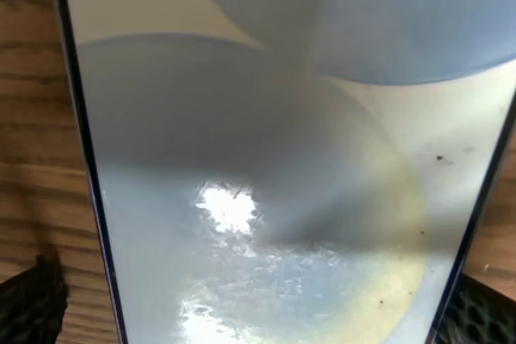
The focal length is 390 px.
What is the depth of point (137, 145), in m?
0.078
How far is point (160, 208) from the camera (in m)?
0.084
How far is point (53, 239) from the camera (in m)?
0.090
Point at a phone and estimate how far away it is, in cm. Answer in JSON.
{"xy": [301, 65], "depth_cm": 6.9}
